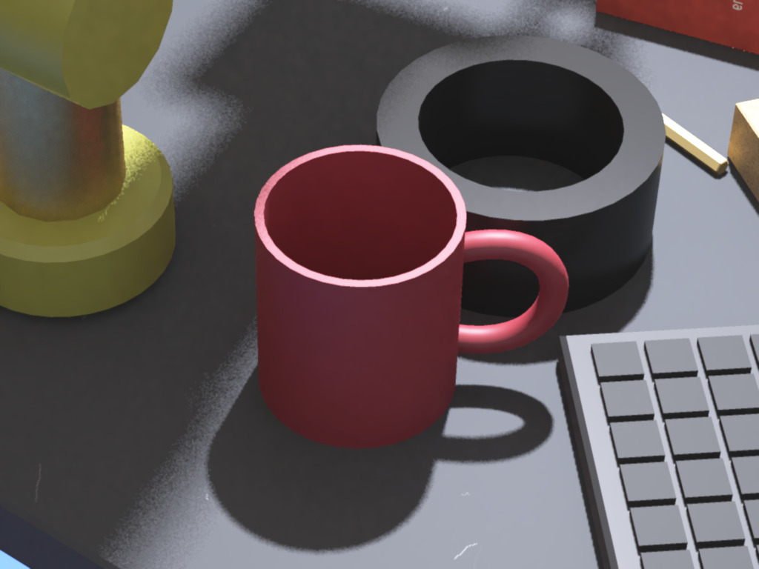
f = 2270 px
<question>distance camera the mug @ (382, 330)
A) 1.10 meters B) 0.74 meters</question>
<answer>B) 0.74 meters</answer>
<question>Distance of the mug @ (382, 330) relative to the spot at (580, 52)?
A) 0.30 meters B) 0.18 meters</question>
<answer>B) 0.18 meters</answer>
<question>What's the distance to the spot at (324, 439) from the camera position?
A) 0.37 meters B) 0.78 meters</question>
<answer>B) 0.78 meters</answer>
<question>what depth is the spot at (680, 149) at
A) 0.90 meters B) 0.36 meters C) 0.22 meters D) 0.57 meters</question>
<answer>A) 0.90 meters</answer>
<question>What's the depth of the spot at (537, 200) in this frame?
A) 0.50 meters B) 0.80 meters</question>
<answer>B) 0.80 meters</answer>
<question>Guess how far the spot at (582, 340) is from the lens.
A) 1.29 meters B) 2.08 meters C) 0.80 meters D) 3.34 meters</question>
<answer>C) 0.80 meters</answer>
